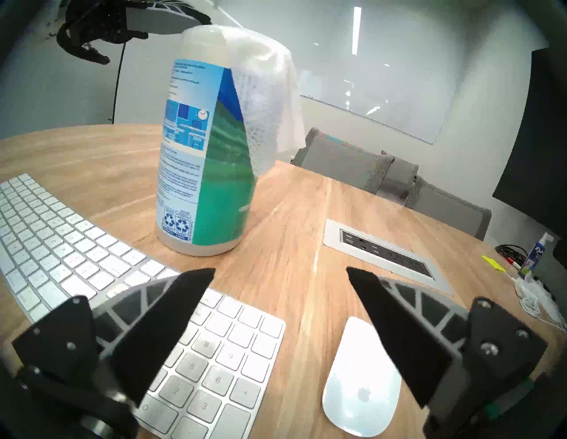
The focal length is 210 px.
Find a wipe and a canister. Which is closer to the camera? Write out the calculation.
Wipe: pixel (264, 101), depth ~ 16.4 cm
Canister: pixel (206, 159), depth ~ 18.4 cm
Depths: 16.4 < 18.4
Closer: wipe
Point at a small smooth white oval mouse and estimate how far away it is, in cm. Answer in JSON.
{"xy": [359, 389], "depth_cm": 13.4}
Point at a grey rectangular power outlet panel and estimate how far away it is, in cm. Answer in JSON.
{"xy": [386, 258], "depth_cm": 37.2}
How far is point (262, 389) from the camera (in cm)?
12.6
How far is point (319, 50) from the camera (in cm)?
217.7
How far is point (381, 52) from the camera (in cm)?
201.8
